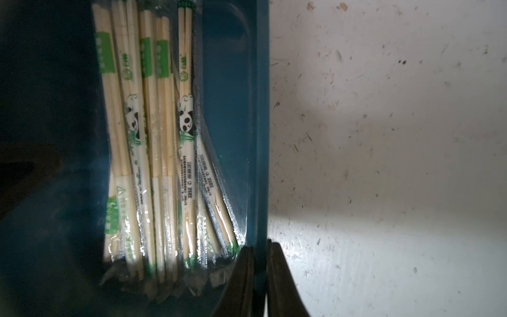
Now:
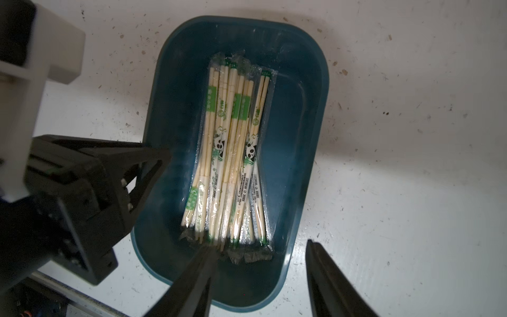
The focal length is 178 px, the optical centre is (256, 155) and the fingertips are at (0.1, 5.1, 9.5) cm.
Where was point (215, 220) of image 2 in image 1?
[152, 239]
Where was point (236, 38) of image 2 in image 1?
out of view
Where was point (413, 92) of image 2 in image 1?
[437, 32]
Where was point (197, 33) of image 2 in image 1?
out of view
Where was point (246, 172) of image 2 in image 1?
[186, 154]
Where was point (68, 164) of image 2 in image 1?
out of view
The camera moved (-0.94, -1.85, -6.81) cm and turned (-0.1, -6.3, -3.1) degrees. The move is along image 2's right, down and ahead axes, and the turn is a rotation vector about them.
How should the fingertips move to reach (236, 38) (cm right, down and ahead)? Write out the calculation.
Same point in image 1: out of view, so can't triangulate
Depth ≈ 17.5 cm
Right of the camera ≈ -2.0 cm
Down from the camera ≈ -10.8 cm
From the fingertips = (right, down, depth) - fingertips = (-2.0, -10.8, 17.5) - (0.1, 5.1, 9.5) = (-2.1, -15.9, 8.0) cm
Would closing now pinch that exact spot? no
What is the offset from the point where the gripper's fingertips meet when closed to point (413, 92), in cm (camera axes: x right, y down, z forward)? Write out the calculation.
Same point in image 1: (437, 32)
Lens distortion: small
Corrected for the turn = (437, 32) rotated by (0.1, 6.3, 3.1) degrees = (490, 27)
Shift in x = 490 - 413 = 77 px
Pixels from centre = 490 - 256 = 234 px
Depth = (focal length * move right - pixels from centre * move ahead) / shift = (178 * (-0.94) - 234 * (-6.81)) / 77 = (-167.32 - (-1593.54)) / 77 = 1426.22 / 77 = 18.5 cm
Right of the camera ≈ 16.3 cm
Down from the camera ≈ -6.1 cm
From the fingertips = (right, down, depth) - fingertips = (16.3, -6.1, 18.5) - (0.1, 5.1, 9.5) = (16.2, -11.2, 9.0) cm
Would closing now pinch that exact spot? no
